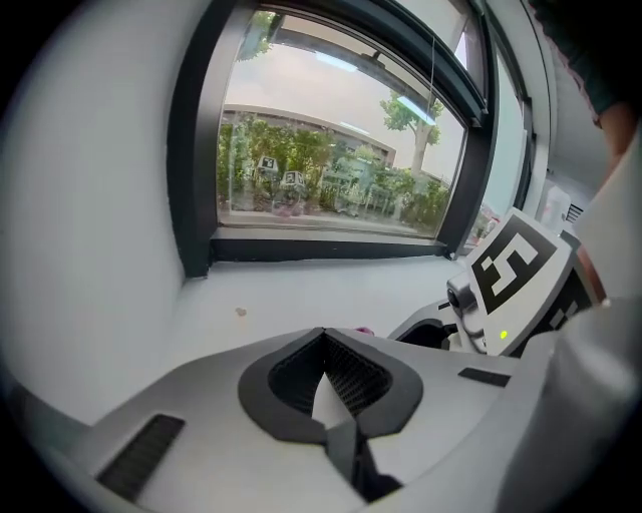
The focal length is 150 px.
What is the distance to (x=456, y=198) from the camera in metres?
0.520

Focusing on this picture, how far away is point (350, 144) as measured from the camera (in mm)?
343

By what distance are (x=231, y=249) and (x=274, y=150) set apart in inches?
9.39

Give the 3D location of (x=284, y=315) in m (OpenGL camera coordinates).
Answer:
(-0.055, -0.088, -0.211)

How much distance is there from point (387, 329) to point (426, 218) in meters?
0.572

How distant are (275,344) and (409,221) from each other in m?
0.627

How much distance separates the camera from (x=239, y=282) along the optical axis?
24.6cm

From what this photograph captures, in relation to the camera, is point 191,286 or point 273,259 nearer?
point 191,286

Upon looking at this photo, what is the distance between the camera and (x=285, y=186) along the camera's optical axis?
1.118 feet

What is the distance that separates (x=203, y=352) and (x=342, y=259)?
0.335m

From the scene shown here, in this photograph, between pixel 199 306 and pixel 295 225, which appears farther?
pixel 295 225

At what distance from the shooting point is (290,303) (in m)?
0.233

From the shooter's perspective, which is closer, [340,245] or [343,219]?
[340,245]

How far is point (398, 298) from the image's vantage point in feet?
0.962

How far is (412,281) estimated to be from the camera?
362mm

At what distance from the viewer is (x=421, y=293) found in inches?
12.70

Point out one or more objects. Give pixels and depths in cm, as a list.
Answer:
- bottom rail (330,248): 35.6 cm
- sill (300,292): 26.0 cm

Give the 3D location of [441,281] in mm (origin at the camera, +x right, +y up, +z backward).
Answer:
(372, -80, -393)
